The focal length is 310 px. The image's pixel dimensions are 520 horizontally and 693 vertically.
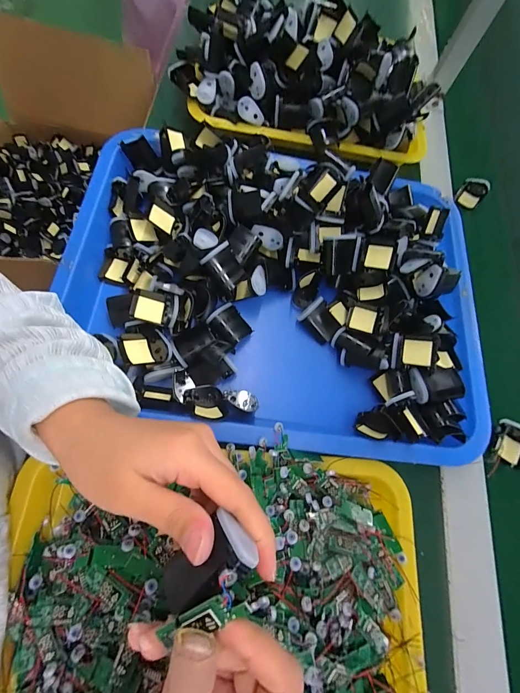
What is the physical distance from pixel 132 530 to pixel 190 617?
10.8cm

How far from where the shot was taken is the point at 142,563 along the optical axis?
0.217 meters

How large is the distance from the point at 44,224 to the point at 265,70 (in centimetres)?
64.6

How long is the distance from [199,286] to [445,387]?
10.69 inches

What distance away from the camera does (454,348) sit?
1.126ft

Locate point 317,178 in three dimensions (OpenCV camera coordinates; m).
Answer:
(0.060, -0.177, 0.331)

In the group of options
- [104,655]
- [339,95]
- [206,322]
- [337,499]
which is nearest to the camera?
[104,655]

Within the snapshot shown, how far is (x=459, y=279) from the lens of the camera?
0.349m

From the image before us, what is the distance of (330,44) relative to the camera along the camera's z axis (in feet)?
1.307

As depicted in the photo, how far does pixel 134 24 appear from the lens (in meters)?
0.787

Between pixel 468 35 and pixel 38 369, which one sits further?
pixel 468 35

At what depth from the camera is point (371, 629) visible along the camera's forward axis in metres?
0.239

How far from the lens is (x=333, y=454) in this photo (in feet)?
0.934

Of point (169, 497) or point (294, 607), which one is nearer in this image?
point (169, 497)

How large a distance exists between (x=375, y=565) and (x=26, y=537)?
278 mm

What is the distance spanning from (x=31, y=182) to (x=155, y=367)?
0.777m

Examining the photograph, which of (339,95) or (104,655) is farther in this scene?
(339,95)

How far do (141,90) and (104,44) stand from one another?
12.1cm

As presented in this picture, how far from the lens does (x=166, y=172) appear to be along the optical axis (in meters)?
0.368

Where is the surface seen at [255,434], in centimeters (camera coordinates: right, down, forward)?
(-0.4, 7.7, 27.6)

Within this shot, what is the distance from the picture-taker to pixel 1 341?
0.701ft

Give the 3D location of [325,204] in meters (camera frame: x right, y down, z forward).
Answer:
(0.067, -0.145, 0.321)

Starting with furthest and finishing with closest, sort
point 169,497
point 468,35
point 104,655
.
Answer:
1. point 468,35
2. point 104,655
3. point 169,497
